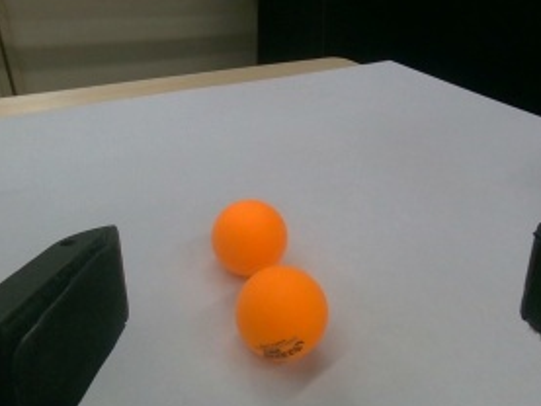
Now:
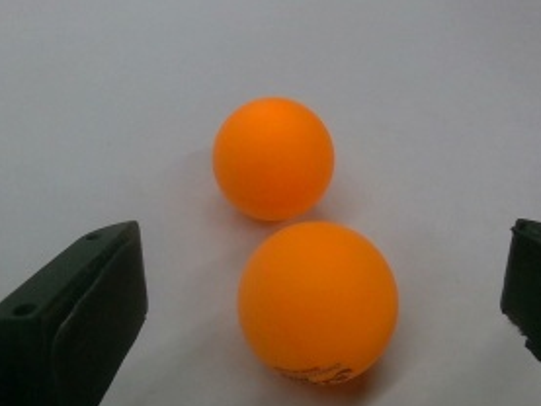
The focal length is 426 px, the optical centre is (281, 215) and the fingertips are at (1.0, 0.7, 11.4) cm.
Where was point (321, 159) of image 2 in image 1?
[279, 233]
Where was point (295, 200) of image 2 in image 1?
[265, 258]
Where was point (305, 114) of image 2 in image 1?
[268, 208]
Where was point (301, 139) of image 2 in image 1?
[265, 222]
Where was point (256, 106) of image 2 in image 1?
[237, 204]
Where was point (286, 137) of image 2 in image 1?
[255, 221]
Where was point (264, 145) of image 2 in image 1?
[244, 226]
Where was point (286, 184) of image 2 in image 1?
[258, 248]
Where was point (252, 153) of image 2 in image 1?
[237, 231]
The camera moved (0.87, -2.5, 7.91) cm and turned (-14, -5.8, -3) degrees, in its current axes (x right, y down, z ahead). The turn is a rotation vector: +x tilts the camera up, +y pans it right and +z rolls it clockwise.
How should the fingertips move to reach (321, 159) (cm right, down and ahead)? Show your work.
Same point in image 1: (279, 233)
Lens distortion: small
Without the rotation = (279, 233) rotated by (14, 5.8, 3) degrees = (325, 129)
Parallax in y = 129 - 159 = -30 px
Pixels from centre = 129 - 215 = -86 px
Depth = (focal length * move down - pixels from centre * move ahead) / parallax = (426 * (-2.5) - (-86) * 7.91) / (-30) = (-1065 - (-680.26)) / (-30) = -384.74 / (-30) = 12.8 cm
Right of the camera = (x - centre x) * depth / focal length = (321 - 281) * 12.8 / 426 = 1.2 cm
Down from the camera = (y - centre y) * depth / focal length = (159 - 215) * 12.8 / 426 = -1.7 cm
From the fingertips = (right, down, depth) - fingertips = (1.2, -1.7, 12.8) - (1.0, 0.7, 11.4) = (0.2, -2.4, 1.4) cm
Between the fingers? no
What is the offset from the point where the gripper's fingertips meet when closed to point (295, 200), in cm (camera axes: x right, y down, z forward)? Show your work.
Same point in image 1: (265, 258)
Lens distortion: small
Without the rotation = (265, 258) rotated by (14, 5.8, 3) degrees = (309, 154)
Parallax in y = 154 - 200 = -46 px
Pixels from centre = 154 - 215 = -61 px
Depth = (focal length * move down - pixels from centre * move ahead) / parallax = (426 * (-2.5) - (-61) * 7.91) / (-46) = (-1065 - (-482.51)) / (-46) = -582.49 / (-46) = 12.7 cm
Right of the camera = (x - centre x) * depth / focal length = (295 - 281) * 12.7 / 426 = 0.4 cm
Down from the camera = (y - centre y) * depth / focal length = (200 - 215) * 12.7 / 426 = -0.4 cm
From the fingertips = (right, down, depth) - fingertips = (0.4, -0.4, 12.7) - (1.0, 0.7, 11.4) = (-0.6, -1.1, 1.3) cm
Between the fingers? maybe
